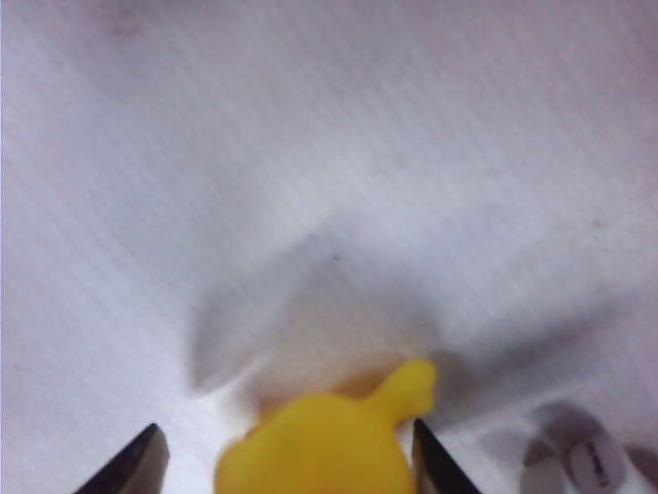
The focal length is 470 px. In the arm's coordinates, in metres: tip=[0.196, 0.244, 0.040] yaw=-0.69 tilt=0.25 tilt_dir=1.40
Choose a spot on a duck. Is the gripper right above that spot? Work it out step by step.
Duck: at (324, 449)
Going straight down, the gripper lands at: (291, 427)
Offset right in the image ≈ 0.008 m
Offset up in the image ≈ 0.004 m
Image right, in the arm's axes = (cos(yaw), sin(yaw)) = (cos(-0.69), sin(-0.69)) = (0.771, -0.637)
Image up, in the arm's axes = (-sin(yaw), cos(yaw)) = (0.637, 0.771)
Move = offset right × image right + offset up × image up = 0.008 × (0.771, -0.637) + 0.004 × (0.637, 0.771) = (0.009, -0.002) m
New position = tip + move = (0.196, 0.244) + (0.009, -0.002) = (0.205, 0.242) m
Length of the move = √(0.009² + (-0.002)²) = 0.009 m
Lined up (within 0.02 m)? 0.009 < 0.02, so yes
